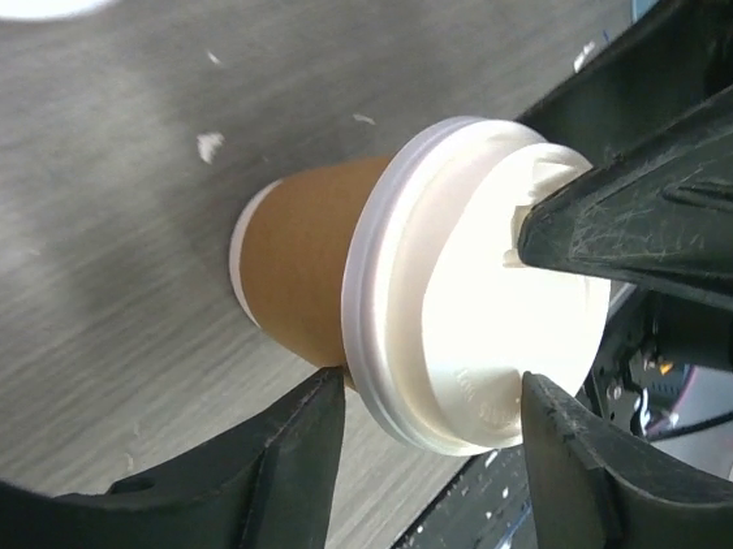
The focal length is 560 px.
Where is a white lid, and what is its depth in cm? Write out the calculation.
Position in the image: (457, 319)
Edges: (475, 119), (475, 452)
Size in pixels = 452 - 119 = 333 px
Actual size ≈ 8.1 cm
Distance = focal length × actual size / size in pixels = 560 × 8.1 / 333 = 13.6 cm
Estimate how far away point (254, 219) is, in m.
0.182
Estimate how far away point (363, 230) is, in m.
0.127
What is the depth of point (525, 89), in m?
0.292
